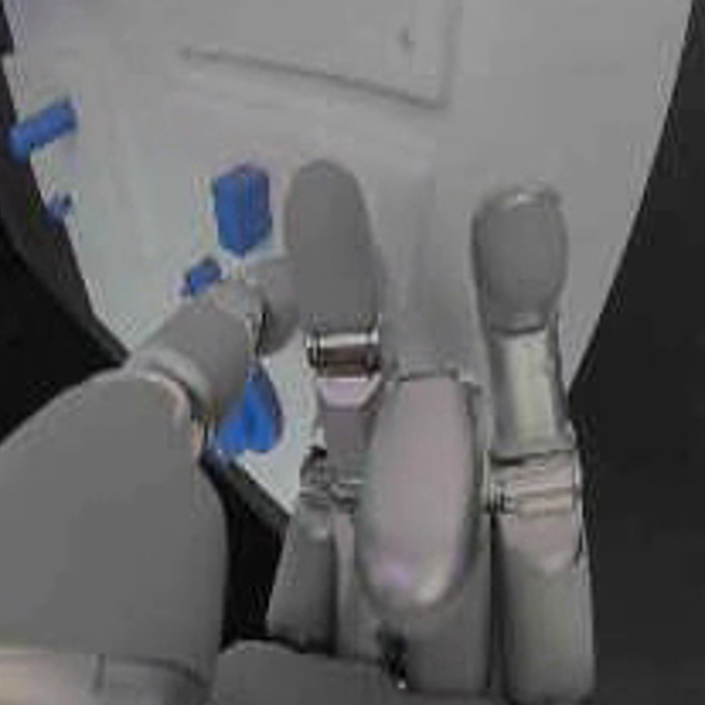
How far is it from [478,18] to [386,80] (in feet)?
0.096

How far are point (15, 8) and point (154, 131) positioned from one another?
162mm

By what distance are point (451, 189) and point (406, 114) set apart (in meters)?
0.022

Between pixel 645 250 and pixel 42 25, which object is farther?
pixel 42 25

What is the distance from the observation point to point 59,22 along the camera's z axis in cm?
20.8

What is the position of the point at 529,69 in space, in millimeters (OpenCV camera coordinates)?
(47, -57, 109)

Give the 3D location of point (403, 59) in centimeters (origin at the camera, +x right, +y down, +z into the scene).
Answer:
(1.6, -6.4, 12.0)

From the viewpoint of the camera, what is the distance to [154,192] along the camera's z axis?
0.760 feet

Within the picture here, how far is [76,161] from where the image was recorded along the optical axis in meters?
0.272

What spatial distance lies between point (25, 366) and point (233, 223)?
42.08 inches

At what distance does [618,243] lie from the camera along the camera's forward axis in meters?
0.115

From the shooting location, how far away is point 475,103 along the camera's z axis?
0.121 meters

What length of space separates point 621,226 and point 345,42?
86 mm

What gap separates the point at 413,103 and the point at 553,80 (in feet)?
0.132

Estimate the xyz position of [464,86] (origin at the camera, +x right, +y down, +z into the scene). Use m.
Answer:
(0.032, -0.058, 0.120)

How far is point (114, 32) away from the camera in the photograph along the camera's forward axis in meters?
0.186

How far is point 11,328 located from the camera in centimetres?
97.3

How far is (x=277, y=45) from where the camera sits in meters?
0.142

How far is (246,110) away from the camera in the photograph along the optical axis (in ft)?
0.554
